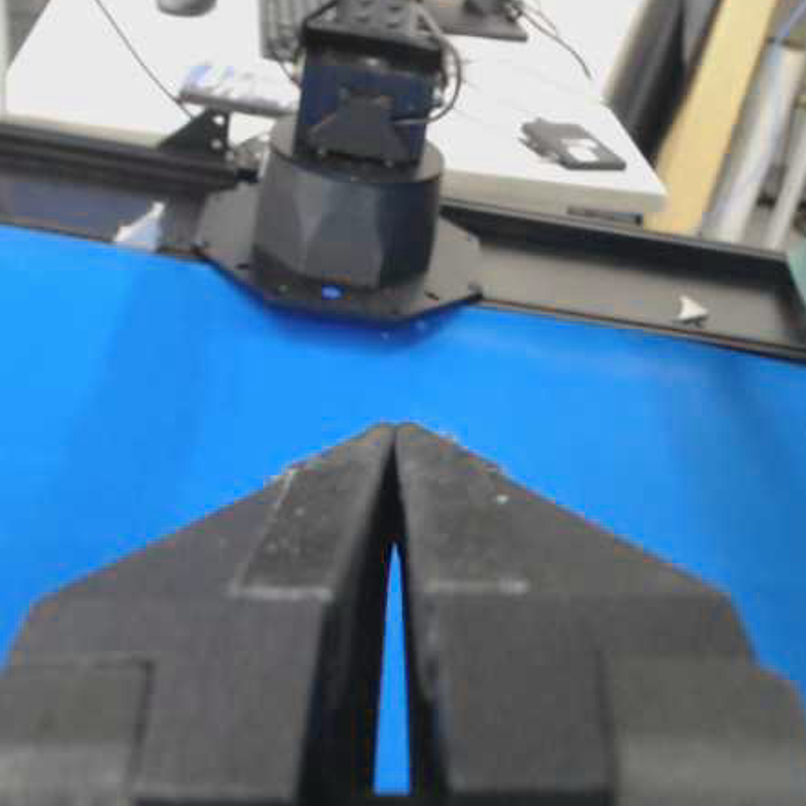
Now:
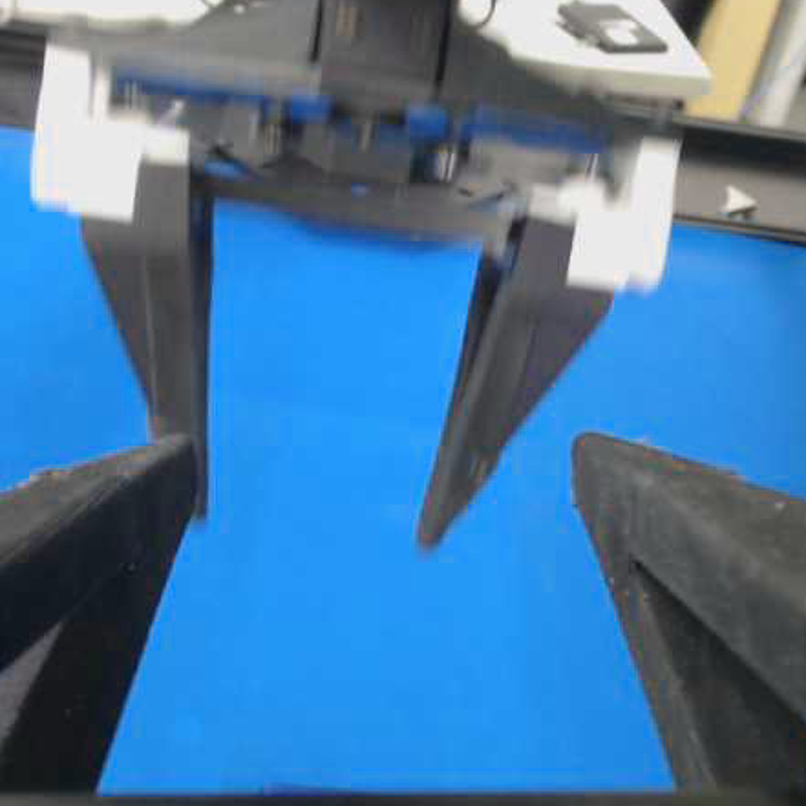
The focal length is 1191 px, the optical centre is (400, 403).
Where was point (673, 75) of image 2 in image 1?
[630, 192]
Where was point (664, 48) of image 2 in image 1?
[622, 166]
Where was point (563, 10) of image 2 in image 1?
[527, 128]
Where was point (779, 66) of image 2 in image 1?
[735, 185]
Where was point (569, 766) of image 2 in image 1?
out of view
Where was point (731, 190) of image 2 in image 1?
[686, 300]
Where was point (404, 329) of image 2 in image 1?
[371, 424]
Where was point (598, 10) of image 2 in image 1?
[560, 128]
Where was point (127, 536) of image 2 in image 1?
on the gripper
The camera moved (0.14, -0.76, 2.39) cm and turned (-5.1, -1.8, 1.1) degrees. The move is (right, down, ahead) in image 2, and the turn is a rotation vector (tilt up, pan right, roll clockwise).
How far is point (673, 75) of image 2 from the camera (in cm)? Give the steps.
Same point in image 1: (630, 192)
Lens distortion: small
Without the rotation = (630, 192) rotated by (5.1, 1.8, -1.1) degrees = (669, 74)
Parallax in x = 669 - 673 = -4 px, too small to triangulate
Depth ≈ 107.1 cm
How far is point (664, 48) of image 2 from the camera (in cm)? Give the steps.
Same point in image 1: (622, 166)
Lens distortion: small
Without the rotation = (622, 166) rotated by (5.1, 1.8, -1.1) degrees = (661, 47)
Parallax in x = 661 - 664 = -3 px, too small to triangulate
Depth ≈ 110.7 cm
